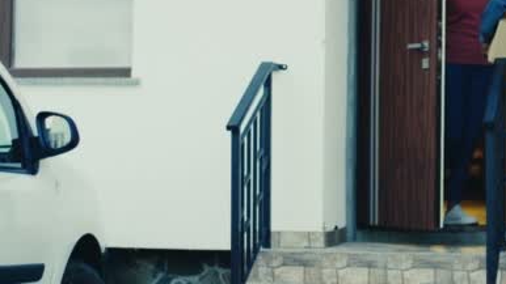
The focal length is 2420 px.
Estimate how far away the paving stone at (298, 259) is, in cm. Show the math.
Opposite edges: (273, 256), (329, 255)
Actual span ≈ 28.8 cm
Apparent span = √((329 − 273)² + (256 − 255)²) = 56 px
Depth = focal length × actual span / apparent span = 2420 × 28.8 / 56 = 1244.6 cm
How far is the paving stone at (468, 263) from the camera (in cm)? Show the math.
Opposite edges: (452, 265), (484, 264)
Actual span ≈ 16.6 cm
Apparent span = √((484 − 452)² + (265 − 264)²) = 32 px
Depth = focal length × actual span / apparent span = 2420 × 16.6 / 32 = 1255.4 cm
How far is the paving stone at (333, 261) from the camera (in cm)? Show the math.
Opposite edges: (321, 263), (348, 263)
Actual span ≈ 14.3 cm
Apparent span = 348 − 321 = 27 px
Depth = focal length × actual span / apparent span = 2420 × 14.3 / 27 = 1281.7 cm
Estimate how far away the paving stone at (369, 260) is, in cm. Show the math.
Opposite edges: (348, 260), (388, 260)
Actual span ≈ 20.5 cm
Apparent span = 388 − 348 = 40 px
Depth = focal length × actual span / apparent span = 2420 × 20.5 / 40 = 1240.2 cm
